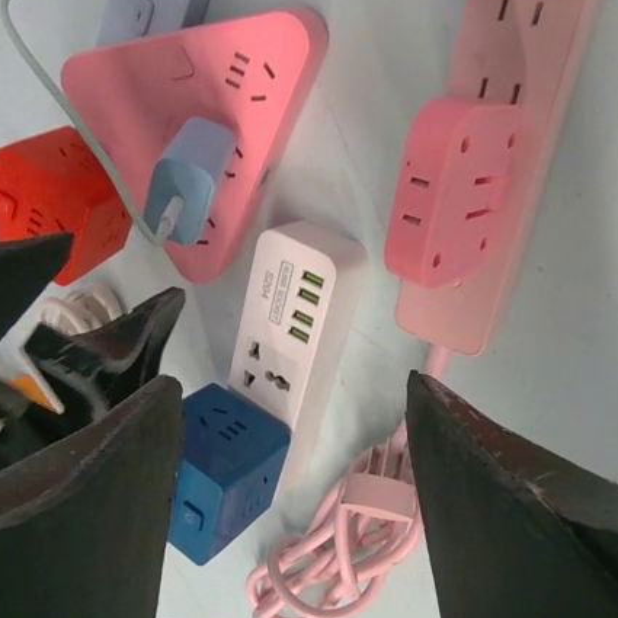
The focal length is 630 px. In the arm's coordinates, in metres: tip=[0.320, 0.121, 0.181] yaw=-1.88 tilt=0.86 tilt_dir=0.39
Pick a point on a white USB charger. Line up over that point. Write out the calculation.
White USB charger: at (310, 265)
Spot straight below the gripper: (497, 281)
Offset right in the image ≈ -0.090 m
Offset up in the image ≈ -0.004 m
Image right, in the arm's axes = (cos(yaw), sin(yaw)) = (cos(-1.88), sin(-1.88)) = (-0.304, -0.953)
Image up, in the arm's axes = (-sin(yaw), cos(yaw)) = (0.953, -0.304)
Move = offset right × image right + offset up × image up = -0.090 × (-0.304, -0.953) + (-0.004) × (0.953, -0.304) = (0.024, 0.087) m
Goal = tip + move = (0.320, 0.121) + (0.024, 0.087) = (0.344, 0.208) m
Length of the move = √(0.024² + 0.087²) = 0.090 m
Lined up before the move (within 0.02 m)? 0.090 ≥ 0.02, so no
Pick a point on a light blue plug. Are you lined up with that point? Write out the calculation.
Light blue plug: at (189, 167)
Spot straight below the gripper: (497, 281)
Offset right in the image ≈ -0.113 m
Offset up in the image ≈ 0.045 m
Image right, in the arm's axes = (cos(yaw), sin(yaw)) = (cos(-1.88), sin(-1.88)) = (-0.304, -0.953)
Image up, in the arm's axes = (-sin(yaw), cos(yaw)) = (0.953, -0.304)
Move = offset right × image right + offset up × image up = -0.113 × (-0.304, -0.953) + 0.045 × (0.953, -0.304) = (0.077, 0.094) m
Goal = tip + move = (0.320, 0.121) + (0.077, 0.094) = (0.397, 0.215) m
Length of the move = √(0.077² + 0.094²) = 0.122 m
Lined up (within 0.02 m)? 0.122 ≥ 0.02, so no
